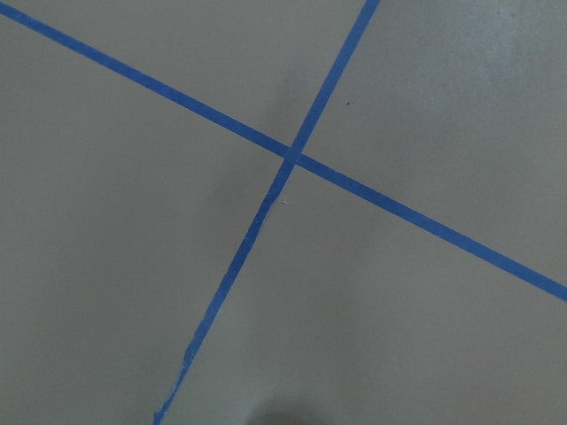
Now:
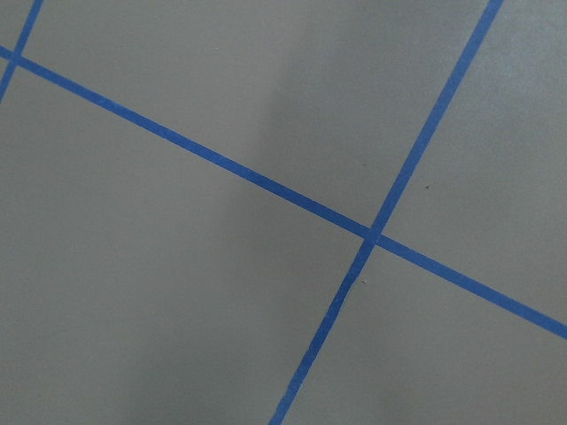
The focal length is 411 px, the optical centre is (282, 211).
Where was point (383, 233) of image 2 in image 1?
[303, 152]
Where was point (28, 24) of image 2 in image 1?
out of view
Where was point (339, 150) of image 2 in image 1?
[260, 66]
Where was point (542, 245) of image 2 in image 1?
[463, 162]
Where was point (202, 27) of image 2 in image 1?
out of view
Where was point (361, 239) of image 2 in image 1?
[282, 159]
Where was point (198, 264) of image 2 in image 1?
[115, 187]
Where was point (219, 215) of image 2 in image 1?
[137, 135]
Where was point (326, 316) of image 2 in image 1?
[245, 238]
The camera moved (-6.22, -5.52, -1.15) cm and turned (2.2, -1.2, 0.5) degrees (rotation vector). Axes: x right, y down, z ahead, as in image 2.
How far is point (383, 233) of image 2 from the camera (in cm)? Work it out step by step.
Match in image 1: (303, 152)
Lens distortion: small
Without the rotation = (303, 152) rotated by (-2.2, 1.2, -0.5) degrees = (311, 168)
Shift in x = 311 - 383 = -72 px
Pixels from centre = 311 - 282 = 29 px
Depth = (focal length · move right - pixels from centre · move ahead) / shift = (411 · (-6.22) - 29 · (-1.15)) / (-72) = (-2556.42 - (-33.35)) / (-72) = -2523.07 / (-72) = 35.0 cm
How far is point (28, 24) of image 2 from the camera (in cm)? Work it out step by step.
Match in image 1: out of view, so can't triangulate
Depth ≈ 41.3 cm
